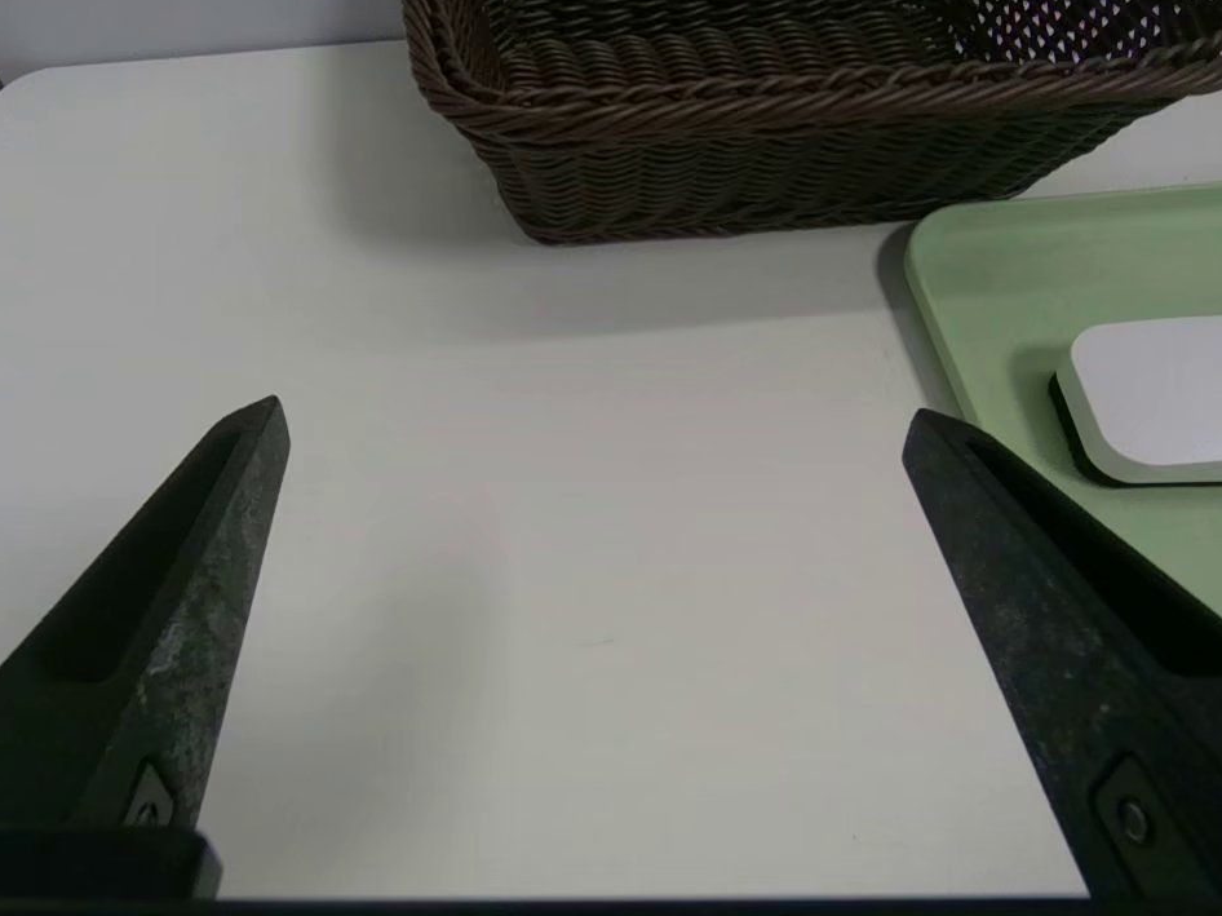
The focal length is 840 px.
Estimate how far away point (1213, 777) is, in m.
0.067
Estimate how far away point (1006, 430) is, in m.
0.315
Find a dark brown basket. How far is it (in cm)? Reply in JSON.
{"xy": [671, 110], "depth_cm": 26.5}
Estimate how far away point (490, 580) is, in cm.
29.3
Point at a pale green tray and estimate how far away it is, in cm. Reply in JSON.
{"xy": [1032, 268], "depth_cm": 35.3}
